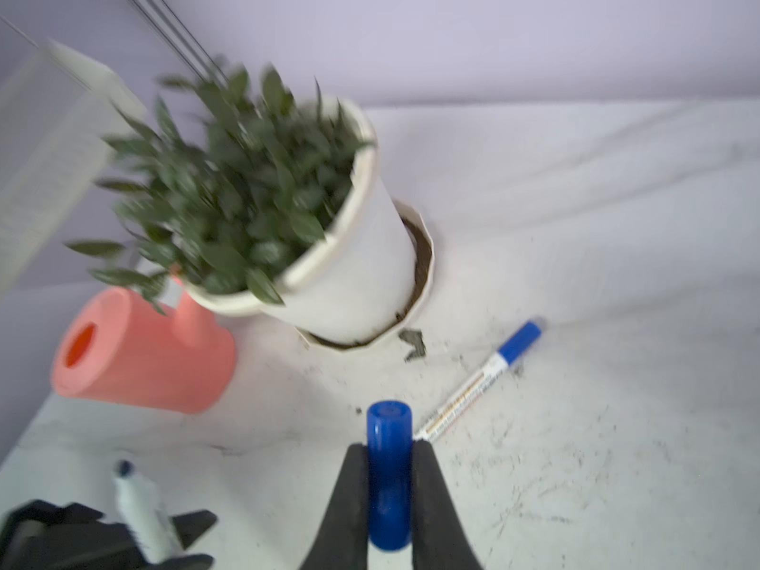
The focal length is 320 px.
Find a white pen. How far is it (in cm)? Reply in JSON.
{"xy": [527, 335], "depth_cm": 24.0}
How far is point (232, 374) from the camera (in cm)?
35.6
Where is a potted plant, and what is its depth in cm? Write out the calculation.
Position in the image: (264, 216)
Endpoints: (229, 315), (281, 79)
Apparent span = √((281 − 229)² + (315 − 79)²) = 242 px
Physical span ≈ 13.4 cm
Distance from the camera = focal length × physical span ÷ apparent span = 320 × 13.4 ÷ 242 = 17.7 cm
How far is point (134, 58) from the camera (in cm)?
52.1
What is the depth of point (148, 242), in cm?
19.8
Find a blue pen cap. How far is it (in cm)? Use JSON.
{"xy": [387, 414], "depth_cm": 8.7}
